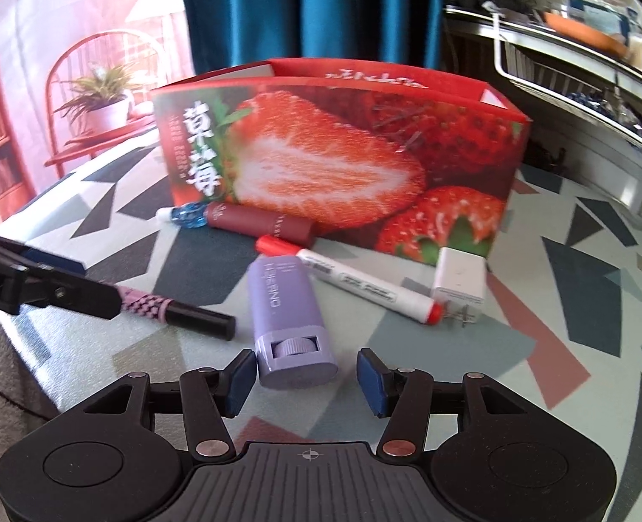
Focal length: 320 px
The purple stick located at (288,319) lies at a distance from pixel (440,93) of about 0.156m.
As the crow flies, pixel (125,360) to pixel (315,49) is 0.558m.
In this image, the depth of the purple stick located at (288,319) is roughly 0.154m.
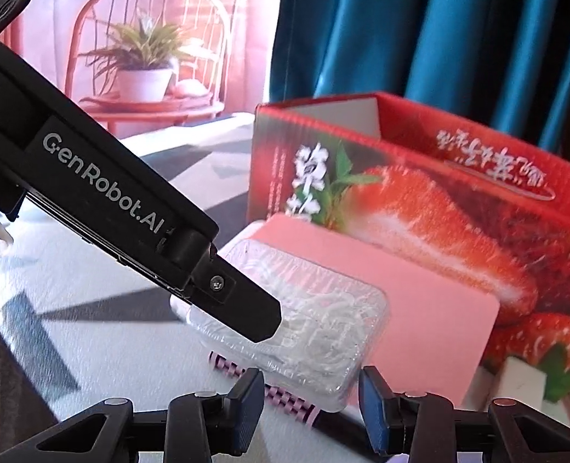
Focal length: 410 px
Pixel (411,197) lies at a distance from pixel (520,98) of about 0.394m.
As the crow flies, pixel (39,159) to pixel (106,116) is 1.020m.
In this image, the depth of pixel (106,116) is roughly 0.965m.
